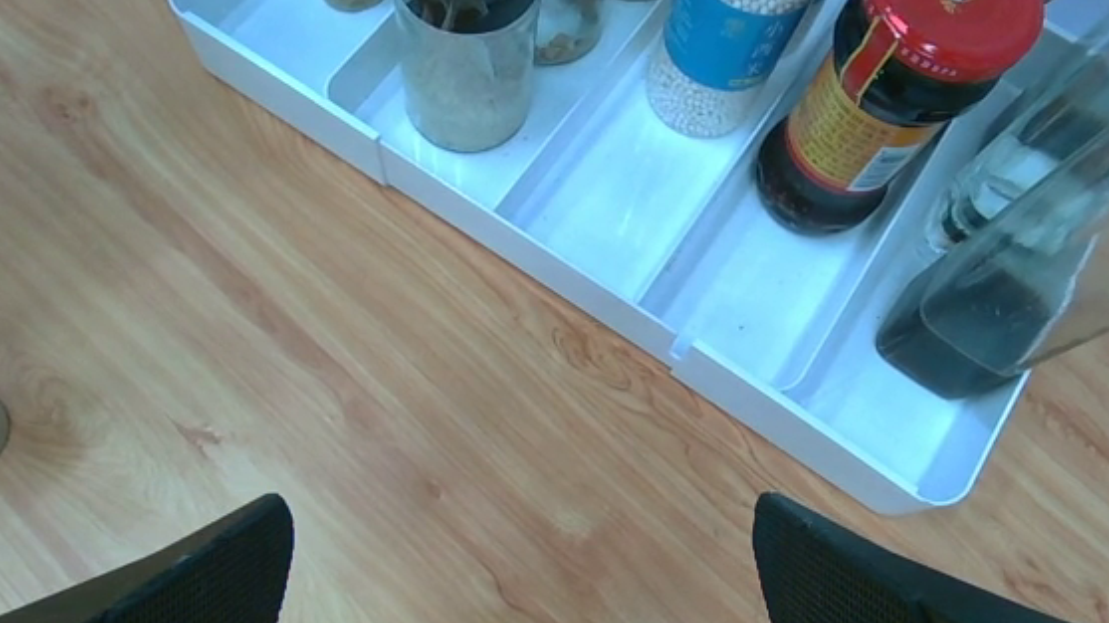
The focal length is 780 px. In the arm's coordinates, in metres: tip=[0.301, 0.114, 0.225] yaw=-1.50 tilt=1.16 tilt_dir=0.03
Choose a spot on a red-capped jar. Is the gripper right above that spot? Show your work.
Red-capped jar: at (942, 18)
Where the gripper would land: (487, 594)
Offset right in the image ≈ 0.156 m
Offset up in the image ≈ 0.193 m
Image right, in the arm's axes = (cos(yaw), sin(yaw)) = (cos(-1.50), sin(-1.50)) = (0.071, -0.997)
Image up, in the arm's axes = (-sin(yaw), cos(yaw)) = (0.997, 0.071)
Move = offset right · image right + offset up · image up = 0.156 · (0.071, -0.997) + 0.193 · (0.997, 0.071) = (0.203, -0.142) m
New position = tip + move = (0.301, 0.114) + (0.203, -0.142) = (0.504, -0.028) m
Distance to move = √(0.203² + (-0.142)²) = 0.248 m
Lined up (within 0.02 m)? 0.248 ≥ 0.02, so no
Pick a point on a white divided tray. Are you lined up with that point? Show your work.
White divided tray: at (632, 217)
Where the gripper would land: (487, 594)
Offset right in the image ≈ 0.071 m
Offset up in the image ≈ 0.189 m
Image right, in the arm's axes = (cos(yaw), sin(yaw)) = (cos(-1.50), sin(-1.50)) = (0.071, -0.997)
Image up, in the arm's axes = (-sin(yaw), cos(yaw)) = (0.997, 0.071)
Move = offset right · image right + offset up · image up = 0.071 · (0.071, -0.997) + 0.189 · (0.997, 0.071) = (0.193, -0.057) m
New position = tip + move = (0.301, 0.114) + (0.193, -0.057) = (0.494, 0.057) m
Distance to move = √(0.193² + (-0.057)²) = 0.201 m
Lined up (within 0.02 m)? 0.201 ≥ 0.02, so no
